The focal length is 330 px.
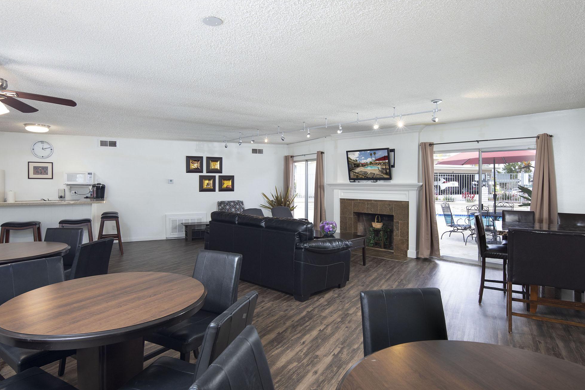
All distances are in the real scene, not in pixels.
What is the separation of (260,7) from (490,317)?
145 inches

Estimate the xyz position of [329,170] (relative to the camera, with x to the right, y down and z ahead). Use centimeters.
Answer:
(89, -59, 799)

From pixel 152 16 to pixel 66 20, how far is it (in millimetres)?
619

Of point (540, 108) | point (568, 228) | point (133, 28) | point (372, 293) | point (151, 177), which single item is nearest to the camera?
point (372, 293)

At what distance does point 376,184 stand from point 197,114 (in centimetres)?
370

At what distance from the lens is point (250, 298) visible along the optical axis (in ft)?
5.46

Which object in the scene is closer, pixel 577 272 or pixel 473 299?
pixel 577 272

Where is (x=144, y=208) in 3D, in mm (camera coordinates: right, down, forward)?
(-3703, 337, 8403)

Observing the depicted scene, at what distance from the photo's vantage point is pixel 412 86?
3910mm

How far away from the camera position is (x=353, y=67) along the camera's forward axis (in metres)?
3.32

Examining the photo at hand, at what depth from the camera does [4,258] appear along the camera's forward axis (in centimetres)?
308

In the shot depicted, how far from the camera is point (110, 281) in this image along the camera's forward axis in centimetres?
232

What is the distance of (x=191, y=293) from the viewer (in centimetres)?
204

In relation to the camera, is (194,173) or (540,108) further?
(194,173)

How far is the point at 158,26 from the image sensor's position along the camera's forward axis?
2.50 meters

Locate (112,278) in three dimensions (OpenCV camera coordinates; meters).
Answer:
(-1.29, 0.60, 2.38)

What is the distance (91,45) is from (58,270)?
1836 millimetres

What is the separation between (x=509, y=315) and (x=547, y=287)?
221 centimetres

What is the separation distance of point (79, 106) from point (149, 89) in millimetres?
1613

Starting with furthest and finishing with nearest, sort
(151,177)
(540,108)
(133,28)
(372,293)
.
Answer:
(151,177)
(540,108)
(133,28)
(372,293)

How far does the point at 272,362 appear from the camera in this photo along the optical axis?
2.60 metres

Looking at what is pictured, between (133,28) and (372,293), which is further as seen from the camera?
(133,28)

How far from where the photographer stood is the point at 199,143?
8.97 meters
